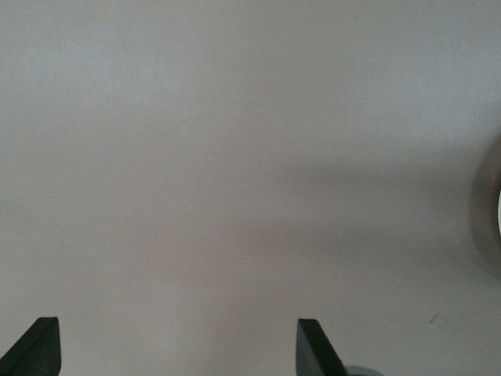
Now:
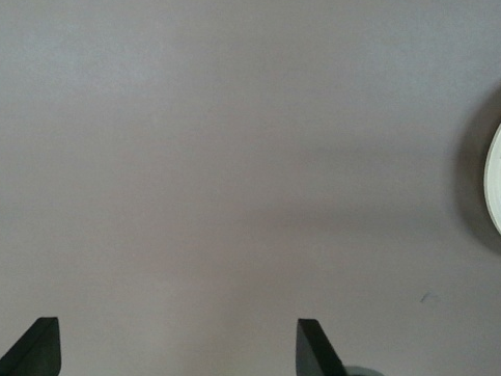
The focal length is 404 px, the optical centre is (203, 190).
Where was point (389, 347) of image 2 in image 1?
[396, 366]
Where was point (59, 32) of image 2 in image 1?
[97, 40]
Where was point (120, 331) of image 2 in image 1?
[133, 335]
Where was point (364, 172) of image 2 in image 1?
[382, 193]
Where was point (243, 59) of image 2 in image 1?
[272, 77]
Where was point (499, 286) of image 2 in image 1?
out of view
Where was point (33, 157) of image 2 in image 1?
[61, 158]
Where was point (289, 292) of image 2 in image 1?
[302, 305]
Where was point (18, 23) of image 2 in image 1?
[58, 29]
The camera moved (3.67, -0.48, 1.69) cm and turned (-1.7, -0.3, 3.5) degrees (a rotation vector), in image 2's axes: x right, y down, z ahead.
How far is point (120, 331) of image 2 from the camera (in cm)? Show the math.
In image 1: (133, 335)
Lens distortion: small
Without the rotation = (133, 335) rotated by (1.7, 0.3, -3.5) degrees = (144, 325)
Parallax in x = 144 − 120 = 24 px
Pixels from centre = 144 − 203 = -59 px
Depth = (focal length × move right − pixels from centre × move ahead) / parallax = (404 × 3.67 − (-59) × 1.69) / 24 = (1482.68 − (-99.71)) / 24 = 1582.39 / 24 = 65.9 cm
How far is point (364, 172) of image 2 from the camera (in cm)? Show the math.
In image 1: (382, 193)
Lens distortion: small
Without the rotation = (382, 193) rotated by (1.7, 0.3, -3.5) degrees = (384, 170)
Parallax in x = 384 − 364 = 20 px
Pixels from centre = 384 − 203 = 181 px
Depth = (focal length × move right − pixels from centre × move ahead) / parallax = (404 × 3.67 − 181 × 1.69) / 20 = (1482.68 − 305.89) / 20 = 1176.79 / 20 = 58.8 cm
